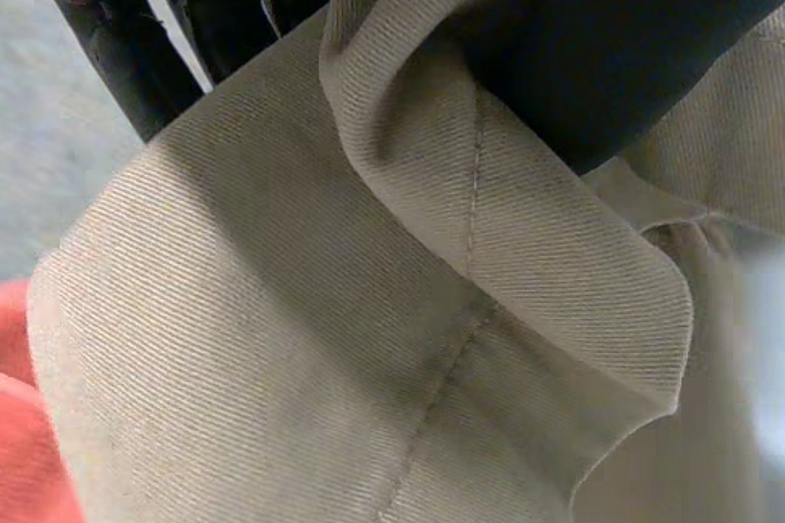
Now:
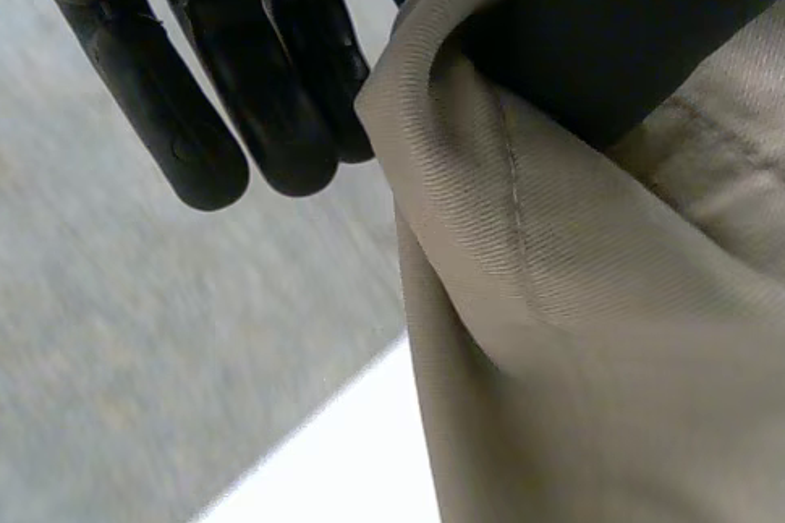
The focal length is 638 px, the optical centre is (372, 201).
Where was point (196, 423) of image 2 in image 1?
[47, 208]
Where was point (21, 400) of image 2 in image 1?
out of view
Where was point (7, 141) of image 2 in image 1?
out of view
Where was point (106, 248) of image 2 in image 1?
out of view
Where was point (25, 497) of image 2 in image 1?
out of view
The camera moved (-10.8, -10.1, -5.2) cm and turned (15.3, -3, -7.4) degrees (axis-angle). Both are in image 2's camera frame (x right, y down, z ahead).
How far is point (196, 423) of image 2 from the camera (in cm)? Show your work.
In image 1: (47, 208)
Lens distortion: small
Corrected for the turn = (47, 208) rotated by (-15.3, 3, 7.4) degrees = (70, 339)
Parallax in x = 70 − 196 = -126 px
Pixels from centre = 70 − 372 = -302 px
Depth = (focal length × move right − pixels from centre × move ahead) / parallax = (638 × (-10.8) − (-302) × (-5.2)) / (-126) = (-6890.4 − 1570.4) / (-126) = -8460.8 / (-126) = 67.1 cm
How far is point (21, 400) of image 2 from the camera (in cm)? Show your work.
In image 1: out of view, so can't triangulate
Depth ≈ 60.3 cm
